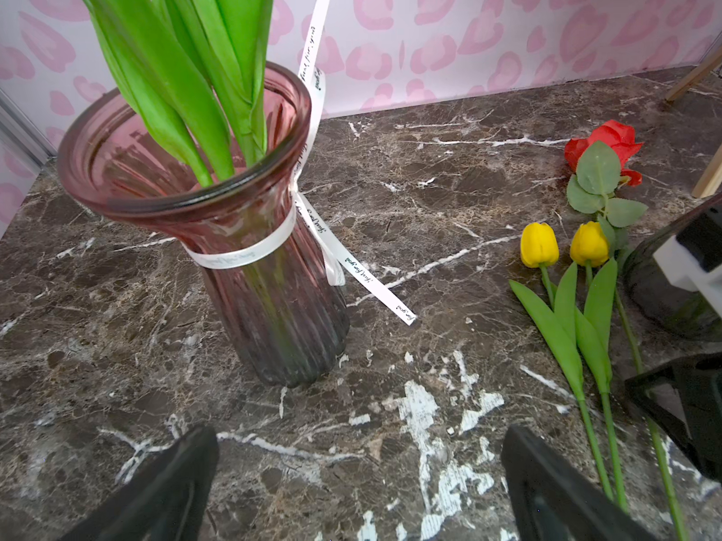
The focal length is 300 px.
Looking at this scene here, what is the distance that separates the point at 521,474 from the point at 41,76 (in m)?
0.648

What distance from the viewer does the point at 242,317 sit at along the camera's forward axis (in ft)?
0.602

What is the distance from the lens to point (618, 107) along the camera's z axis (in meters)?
0.485

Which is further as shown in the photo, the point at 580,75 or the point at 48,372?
the point at 580,75

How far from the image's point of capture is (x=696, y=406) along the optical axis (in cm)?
17.9

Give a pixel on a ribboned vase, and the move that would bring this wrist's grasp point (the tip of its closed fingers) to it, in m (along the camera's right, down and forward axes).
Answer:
[263,262], offset (-0.049, -0.054, 0.060)

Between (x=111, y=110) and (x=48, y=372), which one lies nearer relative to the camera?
(x=111, y=110)

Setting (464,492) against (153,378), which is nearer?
(464,492)

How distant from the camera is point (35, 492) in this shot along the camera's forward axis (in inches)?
9.43

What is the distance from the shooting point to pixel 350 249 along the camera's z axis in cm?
35.5

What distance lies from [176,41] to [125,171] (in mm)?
55

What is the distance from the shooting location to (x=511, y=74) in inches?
20.87

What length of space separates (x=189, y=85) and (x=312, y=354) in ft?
0.559

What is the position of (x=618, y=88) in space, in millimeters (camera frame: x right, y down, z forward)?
(435, -288, 513)

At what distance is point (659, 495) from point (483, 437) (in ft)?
0.415

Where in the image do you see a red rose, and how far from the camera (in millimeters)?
(605, 140), 360 millimeters

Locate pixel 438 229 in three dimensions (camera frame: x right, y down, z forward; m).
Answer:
(0.093, -0.046, 0.367)

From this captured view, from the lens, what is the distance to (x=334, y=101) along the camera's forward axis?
500 millimetres

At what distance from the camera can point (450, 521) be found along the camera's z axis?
0.223 metres
